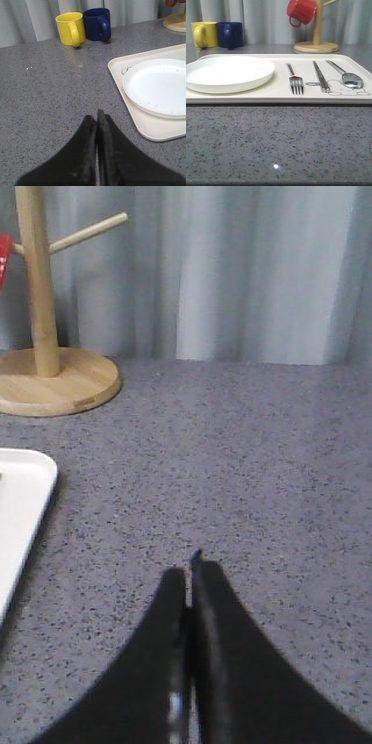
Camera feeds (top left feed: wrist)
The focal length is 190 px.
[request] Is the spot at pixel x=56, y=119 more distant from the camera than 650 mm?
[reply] No.
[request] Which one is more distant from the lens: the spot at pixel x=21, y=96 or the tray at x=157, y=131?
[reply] spot at pixel x=21, y=96
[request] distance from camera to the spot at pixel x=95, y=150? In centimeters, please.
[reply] 10.0
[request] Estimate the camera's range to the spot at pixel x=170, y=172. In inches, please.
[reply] 2.5
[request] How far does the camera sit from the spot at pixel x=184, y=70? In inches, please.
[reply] 17.3
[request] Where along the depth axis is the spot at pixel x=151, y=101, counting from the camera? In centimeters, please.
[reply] 38.1
